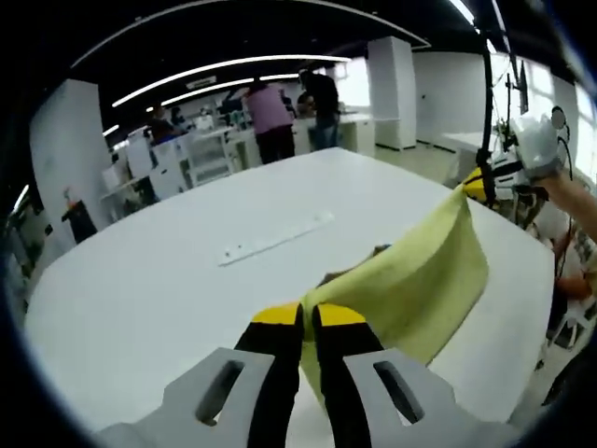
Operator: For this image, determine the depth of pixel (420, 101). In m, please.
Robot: 3.70 metres.
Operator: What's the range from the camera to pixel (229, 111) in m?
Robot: 4.97 metres.
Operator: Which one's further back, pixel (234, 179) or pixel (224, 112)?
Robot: Pixel (224, 112).
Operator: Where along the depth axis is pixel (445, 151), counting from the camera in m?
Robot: 3.65 metres.
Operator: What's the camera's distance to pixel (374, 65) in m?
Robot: 3.31 metres.
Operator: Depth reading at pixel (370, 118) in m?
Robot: 2.83 metres.
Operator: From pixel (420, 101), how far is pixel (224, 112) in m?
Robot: 5.45 metres.
